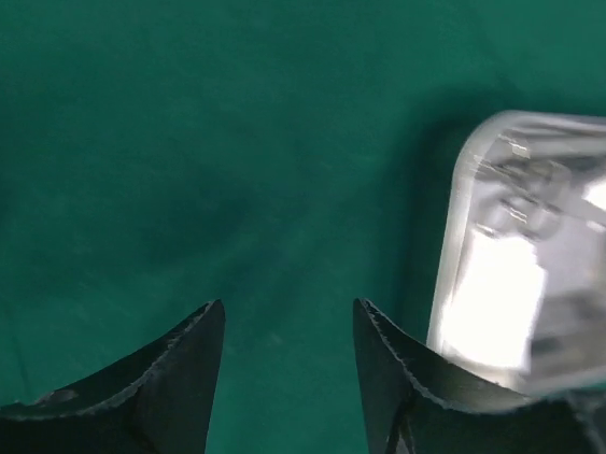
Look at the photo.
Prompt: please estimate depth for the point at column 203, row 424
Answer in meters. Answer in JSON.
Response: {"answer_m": 0.114}

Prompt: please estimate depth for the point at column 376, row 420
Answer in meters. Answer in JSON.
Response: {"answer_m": 0.100}

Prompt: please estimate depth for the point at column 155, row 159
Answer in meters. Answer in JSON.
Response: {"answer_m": 0.181}

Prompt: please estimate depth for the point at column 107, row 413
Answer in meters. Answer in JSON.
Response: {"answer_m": 0.060}

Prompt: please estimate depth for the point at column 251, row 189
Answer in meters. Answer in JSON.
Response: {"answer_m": 0.199}

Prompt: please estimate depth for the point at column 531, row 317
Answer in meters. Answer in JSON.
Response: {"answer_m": 0.293}

